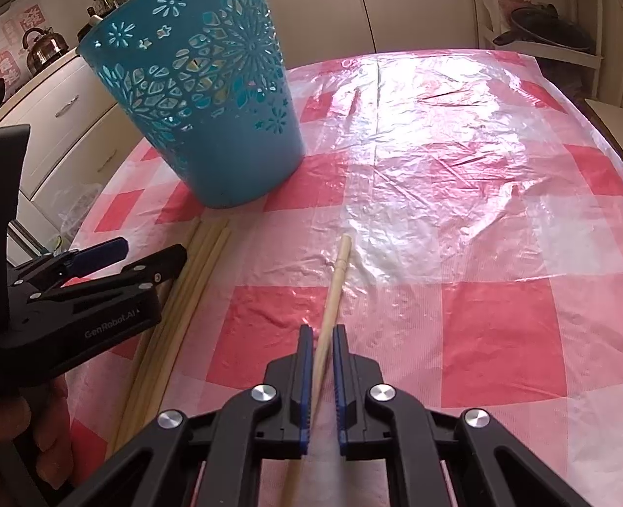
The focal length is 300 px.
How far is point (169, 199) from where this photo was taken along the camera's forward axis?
0.255 metres

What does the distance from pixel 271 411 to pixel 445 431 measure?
0.049 meters

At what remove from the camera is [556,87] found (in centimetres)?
20.9

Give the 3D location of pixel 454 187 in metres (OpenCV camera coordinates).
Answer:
(0.085, -0.040, 0.164)

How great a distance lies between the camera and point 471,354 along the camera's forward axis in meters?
0.106

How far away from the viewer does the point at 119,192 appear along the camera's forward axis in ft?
0.992

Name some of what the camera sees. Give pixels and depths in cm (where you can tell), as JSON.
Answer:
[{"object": "red-and-white checked table", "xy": [471, 227], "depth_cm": 14.3}, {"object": "single stick", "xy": [336, 276], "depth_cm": 15.2}, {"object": "teal cut-out plastic bin", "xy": [206, 100], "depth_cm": 14.5}, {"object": "kettle", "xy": [42, 48]}]

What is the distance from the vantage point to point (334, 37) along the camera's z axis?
2.868ft

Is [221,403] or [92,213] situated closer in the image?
[221,403]

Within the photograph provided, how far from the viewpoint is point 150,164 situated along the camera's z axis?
0.318 metres

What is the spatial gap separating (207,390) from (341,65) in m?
0.373

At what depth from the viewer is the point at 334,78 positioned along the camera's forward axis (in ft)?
1.009

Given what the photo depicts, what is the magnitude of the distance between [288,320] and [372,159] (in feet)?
0.413

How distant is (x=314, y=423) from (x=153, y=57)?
0.621 ft

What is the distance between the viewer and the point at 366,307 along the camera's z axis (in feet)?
0.447

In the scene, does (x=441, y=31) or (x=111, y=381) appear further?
(x=441, y=31)

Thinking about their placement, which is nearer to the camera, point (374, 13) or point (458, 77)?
point (458, 77)

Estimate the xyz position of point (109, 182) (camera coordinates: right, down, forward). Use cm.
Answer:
(-26.4, -9.3, 32.1)
